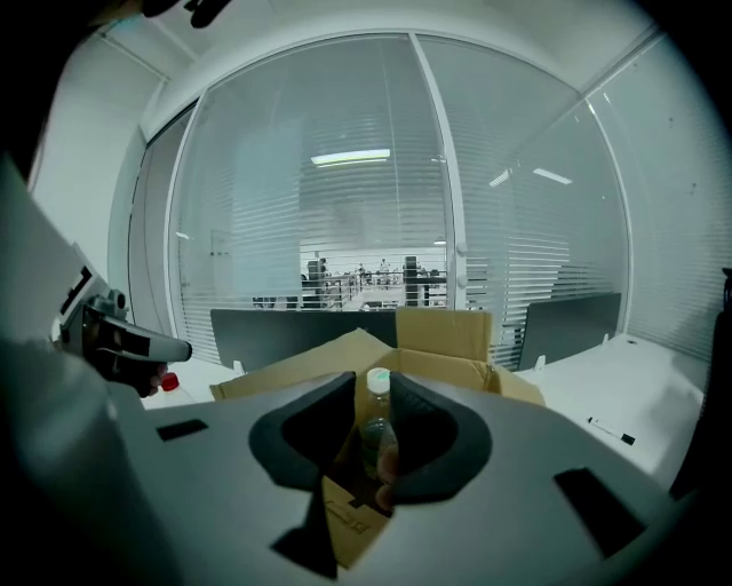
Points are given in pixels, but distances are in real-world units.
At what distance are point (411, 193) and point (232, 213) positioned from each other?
2.210ft

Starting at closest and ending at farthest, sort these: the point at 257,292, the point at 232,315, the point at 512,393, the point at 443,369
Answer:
the point at 512,393
the point at 443,369
the point at 232,315
the point at 257,292

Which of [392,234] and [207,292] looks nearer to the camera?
[392,234]

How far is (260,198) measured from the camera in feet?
1.760

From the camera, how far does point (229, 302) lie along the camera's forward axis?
0.598 m

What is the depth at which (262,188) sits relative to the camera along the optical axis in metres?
0.529

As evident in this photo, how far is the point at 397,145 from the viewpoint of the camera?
46.1 cm

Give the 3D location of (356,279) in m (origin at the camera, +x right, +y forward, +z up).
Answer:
(-0.036, 0.544, 0.024)

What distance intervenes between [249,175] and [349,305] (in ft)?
2.080

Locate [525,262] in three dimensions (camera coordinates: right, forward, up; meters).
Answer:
(0.533, 0.458, 0.083)

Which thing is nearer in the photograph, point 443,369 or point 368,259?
point 443,369

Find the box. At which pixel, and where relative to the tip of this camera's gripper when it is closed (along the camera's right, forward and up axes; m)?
(440, 333), offset (0.134, 0.174, -0.027)

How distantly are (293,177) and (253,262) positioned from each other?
1.117ft

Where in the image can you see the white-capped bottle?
[376, 434]

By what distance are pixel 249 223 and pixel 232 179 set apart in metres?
0.231

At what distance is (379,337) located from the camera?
0.468 m

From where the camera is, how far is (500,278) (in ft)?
1.548

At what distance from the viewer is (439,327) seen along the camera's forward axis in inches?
11.02

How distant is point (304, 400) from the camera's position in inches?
2.60
